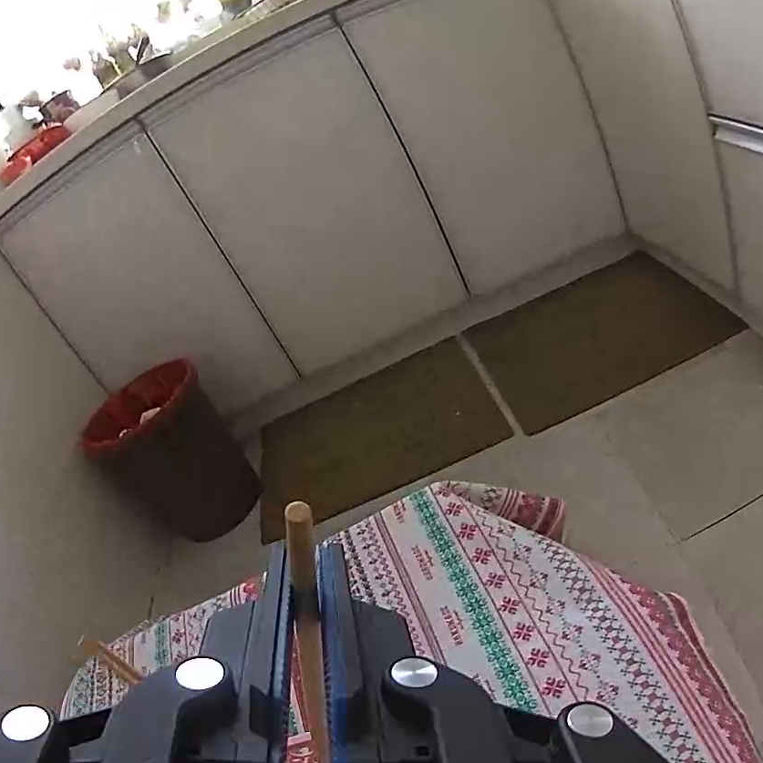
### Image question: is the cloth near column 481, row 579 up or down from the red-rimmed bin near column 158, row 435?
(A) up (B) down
B

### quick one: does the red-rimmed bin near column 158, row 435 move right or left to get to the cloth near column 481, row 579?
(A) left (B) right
B

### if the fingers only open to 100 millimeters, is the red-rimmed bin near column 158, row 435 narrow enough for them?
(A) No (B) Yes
A

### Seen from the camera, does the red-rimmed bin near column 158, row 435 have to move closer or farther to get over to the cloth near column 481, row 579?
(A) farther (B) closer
B

